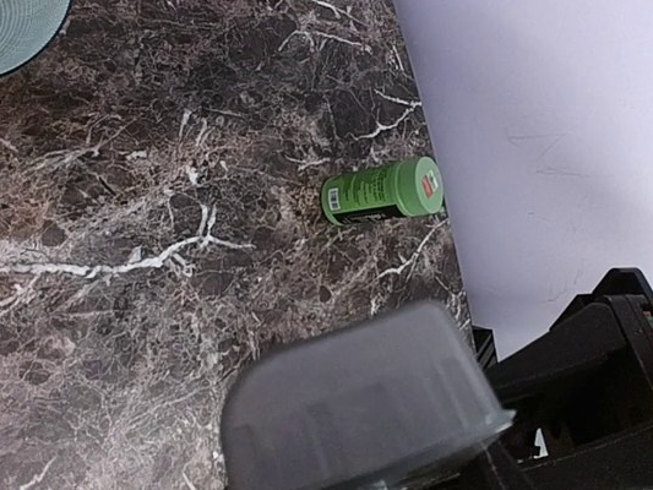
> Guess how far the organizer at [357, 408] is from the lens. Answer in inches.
2.0 in.
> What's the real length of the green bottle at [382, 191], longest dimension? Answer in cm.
Looks like 11.5 cm.
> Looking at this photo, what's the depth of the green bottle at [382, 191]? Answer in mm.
I'd estimate 357 mm.
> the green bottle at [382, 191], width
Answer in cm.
I'd say 4.5 cm.
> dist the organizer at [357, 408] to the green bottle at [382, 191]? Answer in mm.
I get 311 mm.
